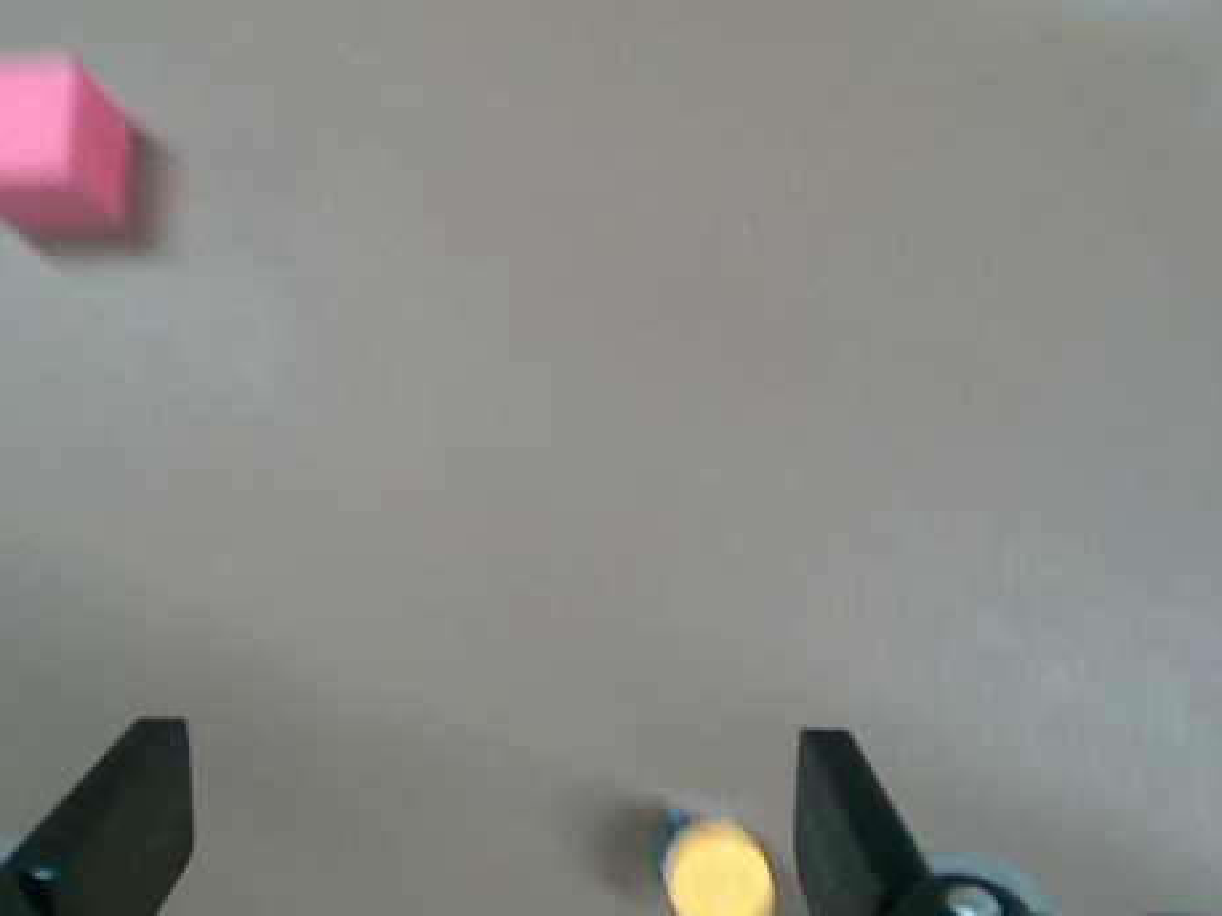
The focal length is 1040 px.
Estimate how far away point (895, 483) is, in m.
0.48
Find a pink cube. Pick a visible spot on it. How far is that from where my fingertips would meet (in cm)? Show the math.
Where the fingertips would meet: at (494, 785), depth ≈ 16.4 cm
Pink cube: at (38, 142), depth ≈ 47.5 cm
Forward = object depth - fingertip depth = 47.5 - 16.4 = 31.1 cm
Right of the fingertips ≈ -23.1 cm
Down from the fingertips ≈ -17.9 cm
Total distance = sqrt(forward^2 + right^2 + down^2) = sqrt(31.1^2 + (-23.1)^2 + (-17.9)^2) = 42.7 cm
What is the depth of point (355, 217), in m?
0.53
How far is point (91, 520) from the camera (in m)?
0.49
